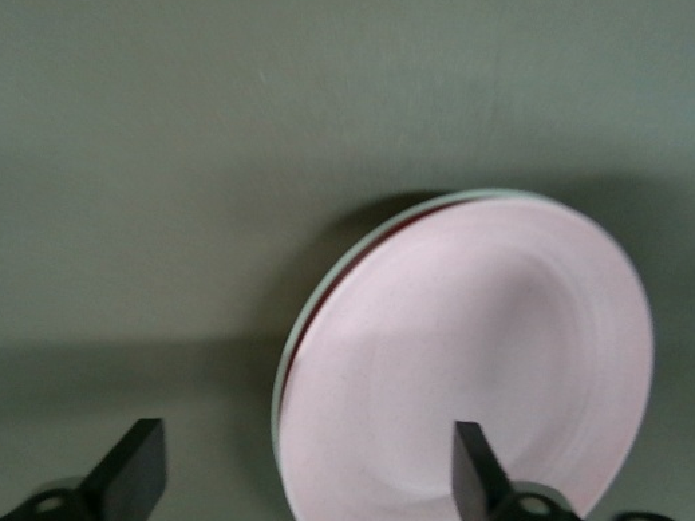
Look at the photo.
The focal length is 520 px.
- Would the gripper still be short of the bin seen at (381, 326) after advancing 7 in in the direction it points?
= Can't see any bin.
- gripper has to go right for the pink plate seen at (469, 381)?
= Yes.
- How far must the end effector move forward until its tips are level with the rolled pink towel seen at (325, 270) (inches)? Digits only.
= Rolled pink towel not visible.
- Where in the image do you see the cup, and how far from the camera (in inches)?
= No cup in view.
